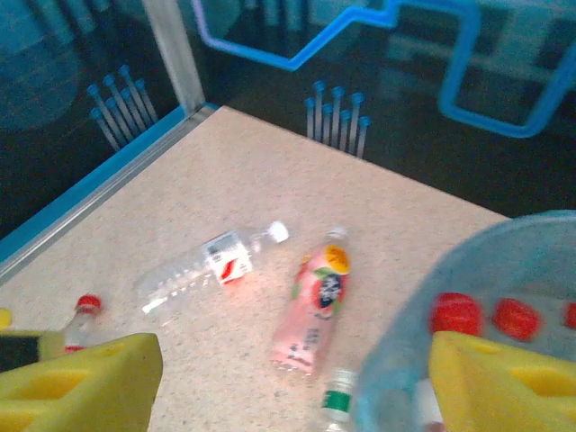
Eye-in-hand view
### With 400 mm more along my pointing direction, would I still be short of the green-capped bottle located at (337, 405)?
Nope.

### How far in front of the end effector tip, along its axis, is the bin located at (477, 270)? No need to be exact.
134 mm.

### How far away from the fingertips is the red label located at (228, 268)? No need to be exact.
406 mm.

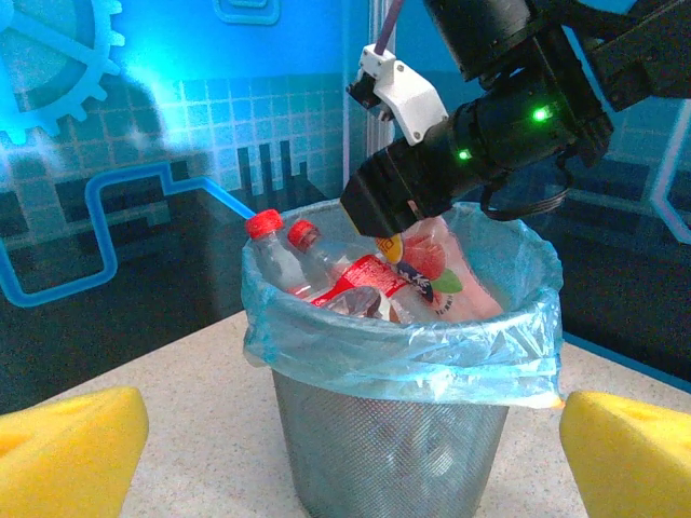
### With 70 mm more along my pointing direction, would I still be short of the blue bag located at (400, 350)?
Yep.

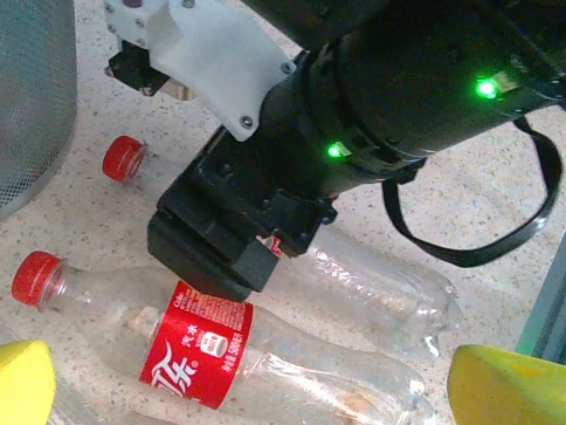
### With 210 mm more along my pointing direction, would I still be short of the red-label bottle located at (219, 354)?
Nope.

